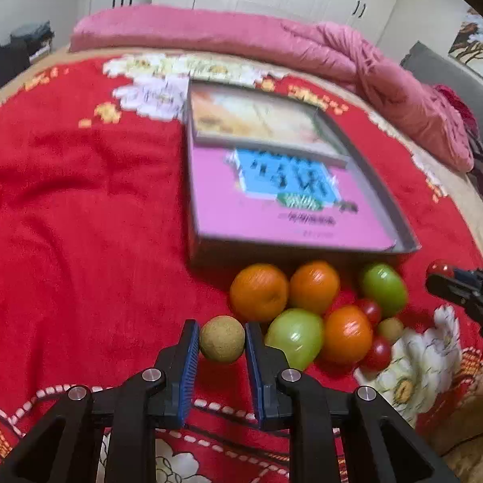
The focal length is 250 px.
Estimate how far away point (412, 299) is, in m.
0.206
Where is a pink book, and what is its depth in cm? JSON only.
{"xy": [270, 214], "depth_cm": 20.8}
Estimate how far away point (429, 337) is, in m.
0.185
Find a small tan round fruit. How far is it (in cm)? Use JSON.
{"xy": [222, 339], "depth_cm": 11.2}
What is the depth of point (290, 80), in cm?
41.8
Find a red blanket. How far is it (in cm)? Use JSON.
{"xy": [49, 198], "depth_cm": 18.0}
